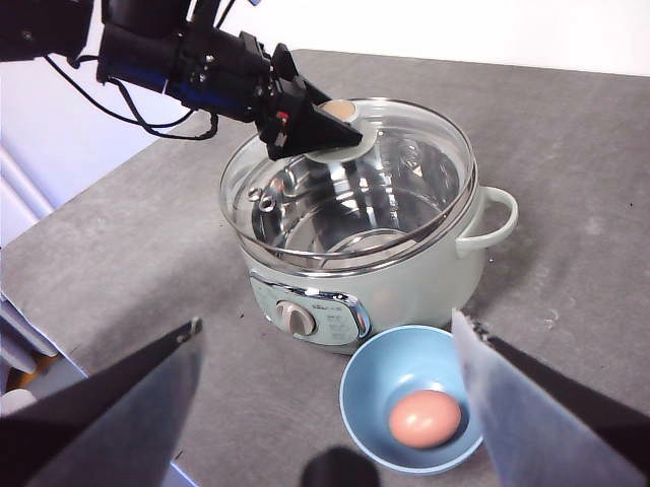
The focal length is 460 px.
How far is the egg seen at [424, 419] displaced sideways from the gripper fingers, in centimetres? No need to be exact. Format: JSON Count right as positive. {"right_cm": 7}
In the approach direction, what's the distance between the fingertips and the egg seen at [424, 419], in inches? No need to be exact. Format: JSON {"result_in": 7}
